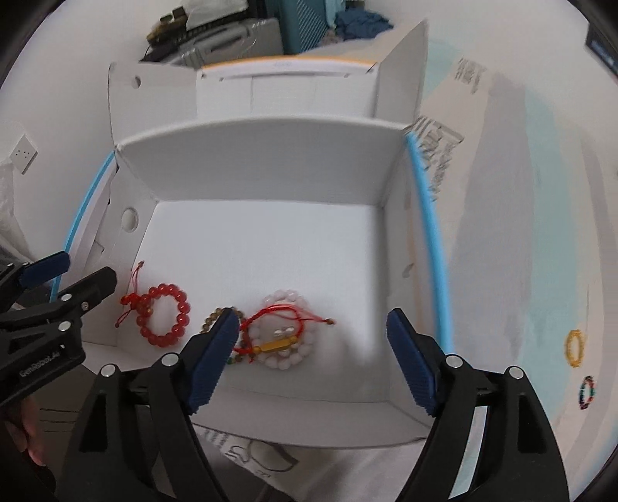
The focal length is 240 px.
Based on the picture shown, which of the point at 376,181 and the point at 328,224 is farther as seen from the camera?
the point at 328,224

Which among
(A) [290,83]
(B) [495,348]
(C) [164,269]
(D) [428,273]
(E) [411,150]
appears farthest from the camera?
(A) [290,83]

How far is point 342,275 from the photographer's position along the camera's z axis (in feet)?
0.81

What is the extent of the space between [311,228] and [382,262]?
89mm

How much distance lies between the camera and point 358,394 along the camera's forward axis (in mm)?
196

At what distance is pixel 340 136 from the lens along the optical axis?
20.0 centimetres

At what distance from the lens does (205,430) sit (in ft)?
0.62

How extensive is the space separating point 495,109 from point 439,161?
421 mm

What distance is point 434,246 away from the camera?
0.13 m

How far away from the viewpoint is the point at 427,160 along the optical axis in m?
0.33

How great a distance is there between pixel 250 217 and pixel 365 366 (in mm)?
211

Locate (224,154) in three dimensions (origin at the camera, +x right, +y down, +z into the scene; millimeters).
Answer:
(-96, -103, 225)

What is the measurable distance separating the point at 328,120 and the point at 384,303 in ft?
0.60

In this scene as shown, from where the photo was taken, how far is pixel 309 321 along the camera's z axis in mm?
224

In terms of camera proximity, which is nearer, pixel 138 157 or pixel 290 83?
pixel 138 157

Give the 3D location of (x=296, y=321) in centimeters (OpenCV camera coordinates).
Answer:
(-1.8, 6.7, 22.3)

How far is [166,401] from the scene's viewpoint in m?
0.05
